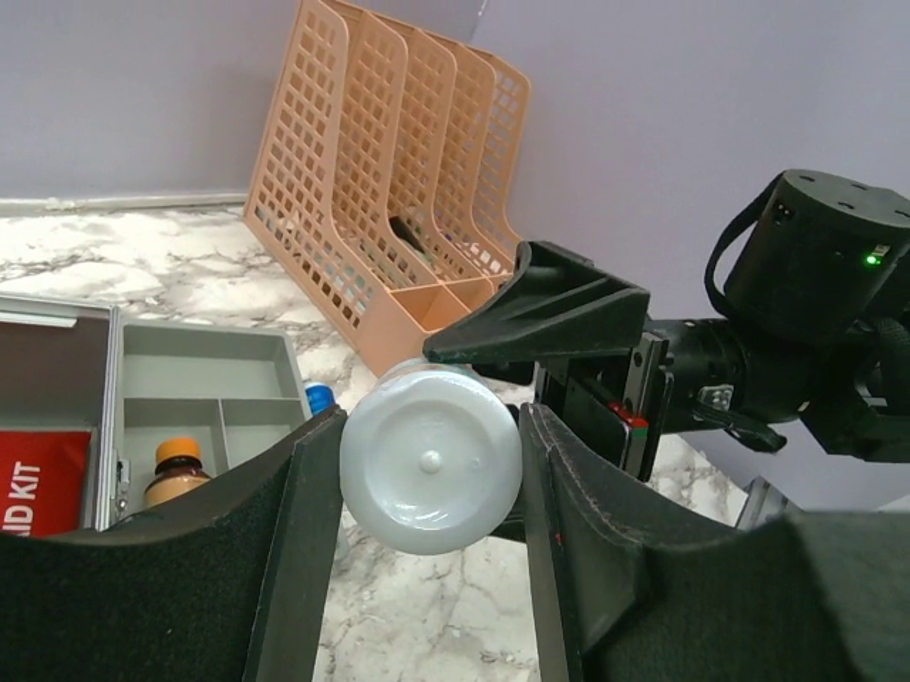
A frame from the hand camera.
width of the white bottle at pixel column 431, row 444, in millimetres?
approximately 44 mm

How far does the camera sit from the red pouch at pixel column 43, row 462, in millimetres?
approximately 340 mm

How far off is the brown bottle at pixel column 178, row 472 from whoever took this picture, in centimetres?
approximately 36.5 cm

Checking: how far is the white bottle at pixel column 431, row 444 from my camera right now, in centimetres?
approximately 13.0 cm

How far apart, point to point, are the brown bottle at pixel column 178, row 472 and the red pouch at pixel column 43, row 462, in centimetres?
approximately 7.7 cm

